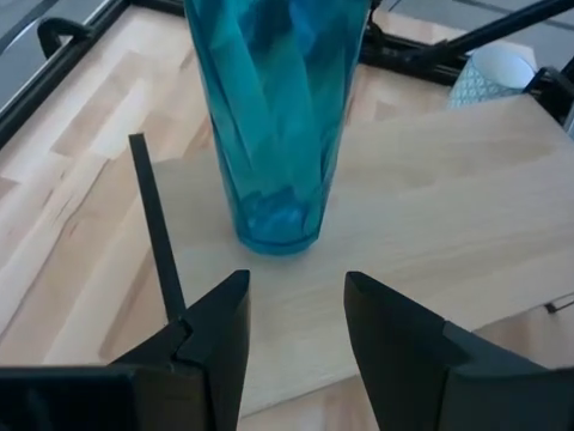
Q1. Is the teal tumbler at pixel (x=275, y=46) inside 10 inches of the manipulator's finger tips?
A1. yes

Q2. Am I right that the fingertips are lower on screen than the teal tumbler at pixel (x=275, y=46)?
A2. yes

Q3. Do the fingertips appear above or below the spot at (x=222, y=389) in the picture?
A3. above

